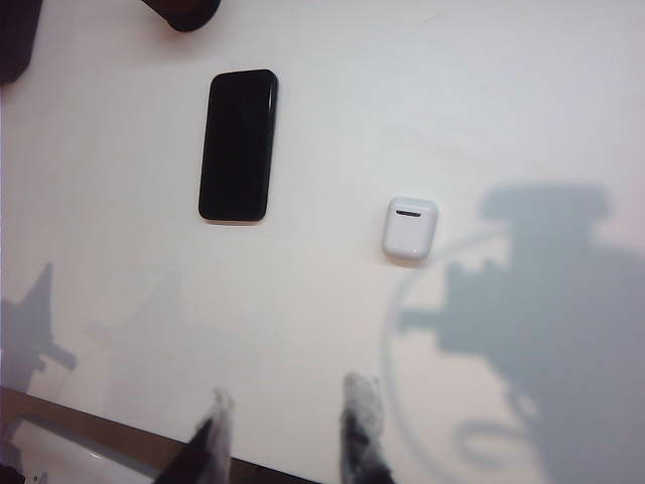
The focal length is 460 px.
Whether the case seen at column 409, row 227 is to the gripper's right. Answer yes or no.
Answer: yes
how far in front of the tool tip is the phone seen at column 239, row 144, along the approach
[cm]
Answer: 40.8
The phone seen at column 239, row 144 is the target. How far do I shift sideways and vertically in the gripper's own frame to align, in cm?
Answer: left 9.5, down 8.7
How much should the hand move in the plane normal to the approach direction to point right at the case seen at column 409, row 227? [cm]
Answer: right 7.4, down 11.8
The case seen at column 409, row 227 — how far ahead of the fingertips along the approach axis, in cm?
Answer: 28.7
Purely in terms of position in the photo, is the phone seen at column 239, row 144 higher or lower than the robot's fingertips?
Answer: higher
